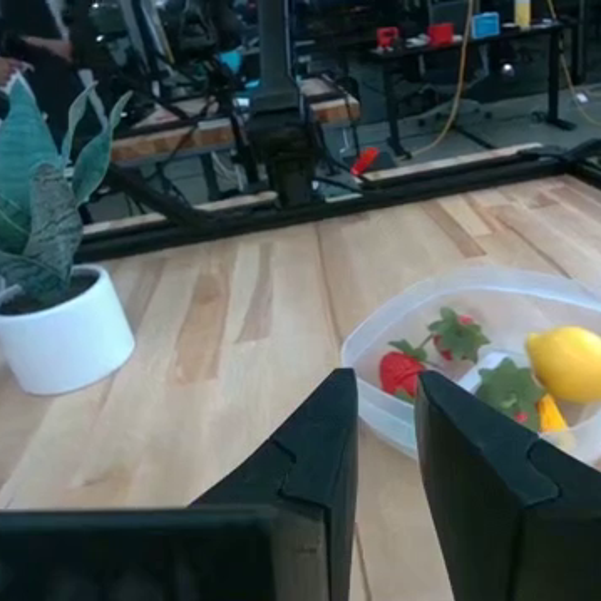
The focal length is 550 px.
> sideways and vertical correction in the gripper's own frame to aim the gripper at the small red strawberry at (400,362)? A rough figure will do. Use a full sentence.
Aligning the claw with the small red strawberry at (400,362) in gripper coordinates takes 2 centimetres right and 10 centimetres down.
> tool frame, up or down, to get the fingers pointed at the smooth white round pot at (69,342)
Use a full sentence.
In the gripper's frame, the vertical direction toward the smooth white round pot at (69,342) is down.
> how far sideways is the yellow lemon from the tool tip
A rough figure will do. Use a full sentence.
Centering the tool tip on the yellow lemon calls for a sideways translation of 12 centimetres right.
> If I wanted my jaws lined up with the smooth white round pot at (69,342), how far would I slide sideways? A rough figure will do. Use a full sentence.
Compared with the fingertips, the smooth white round pot sits off to the side by 23 centimetres left.
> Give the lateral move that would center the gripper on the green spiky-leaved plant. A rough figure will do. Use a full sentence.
The TCP must translate sideways to align with the green spiky-leaved plant, by 26 centimetres left.
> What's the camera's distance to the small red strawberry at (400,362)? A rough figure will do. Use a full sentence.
The small red strawberry at (400,362) is at a depth of 34 centimetres.
